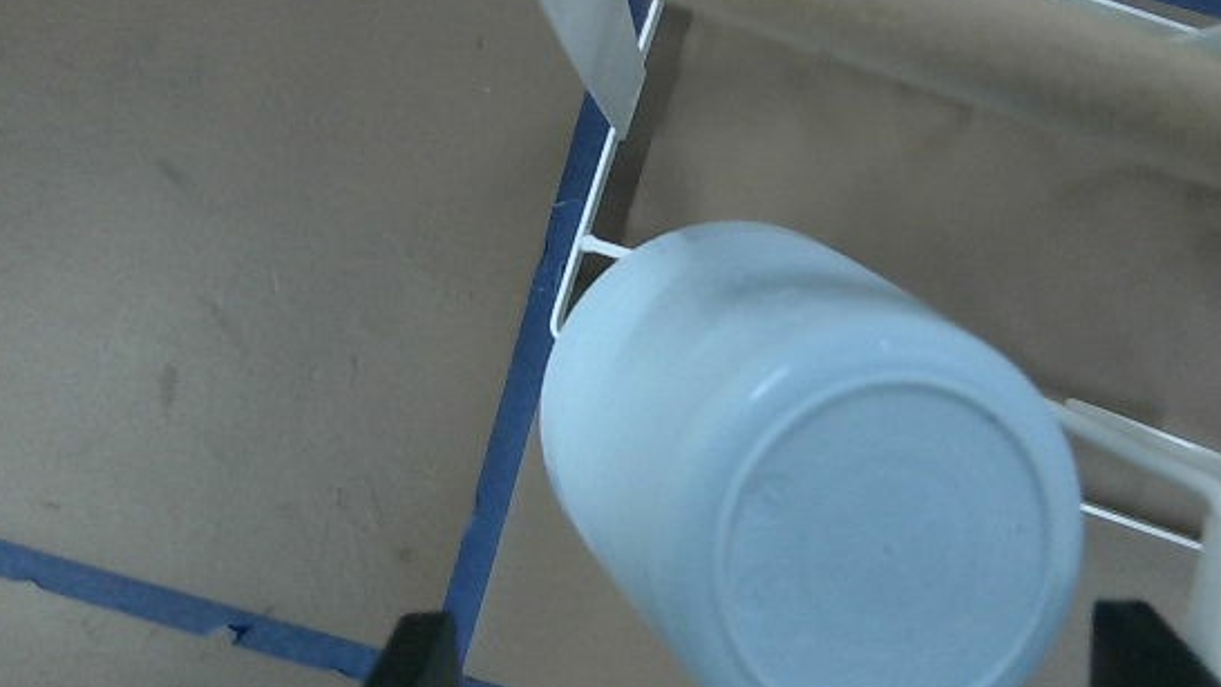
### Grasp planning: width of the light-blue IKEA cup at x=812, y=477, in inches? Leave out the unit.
2.1

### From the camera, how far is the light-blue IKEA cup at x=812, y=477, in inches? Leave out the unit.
5.0

